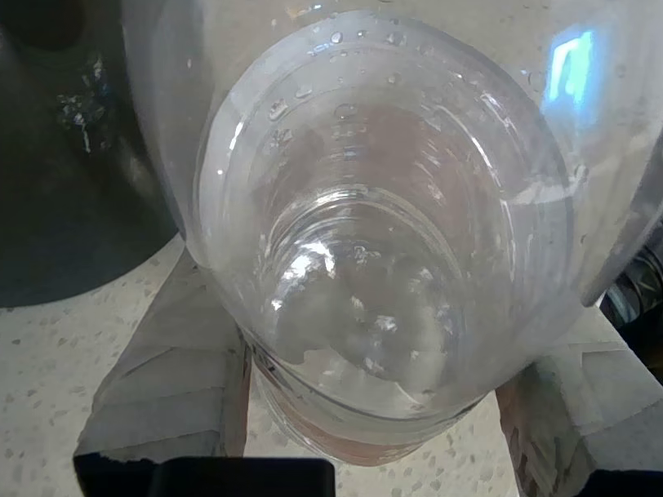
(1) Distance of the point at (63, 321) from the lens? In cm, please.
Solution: 14.9 centimetres
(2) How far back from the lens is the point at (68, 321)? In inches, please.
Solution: 5.9 inches
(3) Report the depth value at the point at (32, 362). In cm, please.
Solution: 14.4 centimetres
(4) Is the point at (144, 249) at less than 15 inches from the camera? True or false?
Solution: True
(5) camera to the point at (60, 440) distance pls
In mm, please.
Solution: 138 millimetres
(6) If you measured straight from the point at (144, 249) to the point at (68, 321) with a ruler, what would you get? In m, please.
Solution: 0.030 metres
